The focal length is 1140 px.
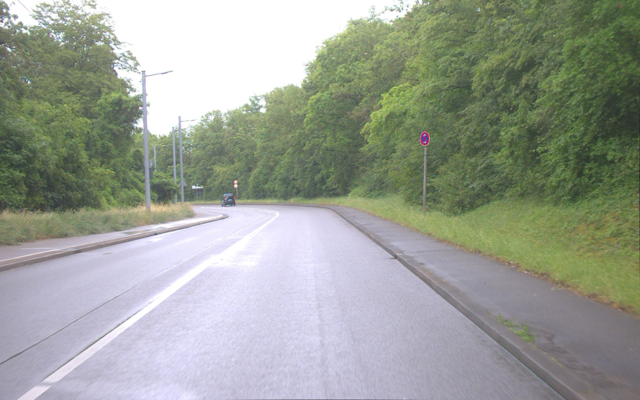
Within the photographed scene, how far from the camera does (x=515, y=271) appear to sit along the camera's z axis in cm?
1703

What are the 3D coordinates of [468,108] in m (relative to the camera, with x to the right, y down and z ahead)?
(6.00, -3.47, 45.37)

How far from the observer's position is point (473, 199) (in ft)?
138

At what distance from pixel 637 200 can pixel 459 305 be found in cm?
1131

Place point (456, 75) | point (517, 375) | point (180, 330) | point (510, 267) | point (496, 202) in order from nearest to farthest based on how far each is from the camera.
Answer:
point (517, 375) → point (180, 330) → point (510, 267) → point (496, 202) → point (456, 75)

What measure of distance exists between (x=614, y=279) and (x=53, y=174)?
39.3 meters

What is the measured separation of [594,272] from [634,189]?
1207 cm

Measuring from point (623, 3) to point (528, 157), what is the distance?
1233 cm

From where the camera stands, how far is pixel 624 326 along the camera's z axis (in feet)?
34.8

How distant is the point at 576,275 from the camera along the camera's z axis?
47.1ft

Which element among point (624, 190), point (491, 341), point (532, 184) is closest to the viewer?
point (491, 341)

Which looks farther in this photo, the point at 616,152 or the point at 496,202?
the point at 496,202

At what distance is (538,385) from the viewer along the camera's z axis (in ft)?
28.0

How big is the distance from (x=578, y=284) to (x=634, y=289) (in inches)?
71.1

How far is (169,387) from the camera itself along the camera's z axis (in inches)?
337

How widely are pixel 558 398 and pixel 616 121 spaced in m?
20.3

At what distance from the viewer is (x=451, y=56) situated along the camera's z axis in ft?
146

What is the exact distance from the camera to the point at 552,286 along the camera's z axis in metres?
14.5

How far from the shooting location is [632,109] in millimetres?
26743

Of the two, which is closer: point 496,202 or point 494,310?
point 494,310

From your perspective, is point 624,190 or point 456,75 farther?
point 456,75

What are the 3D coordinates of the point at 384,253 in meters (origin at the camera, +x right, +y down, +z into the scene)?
(1.44, 1.23, 24.79)

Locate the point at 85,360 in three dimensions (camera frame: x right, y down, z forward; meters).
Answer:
(-2.02, 1.42, 9.93)
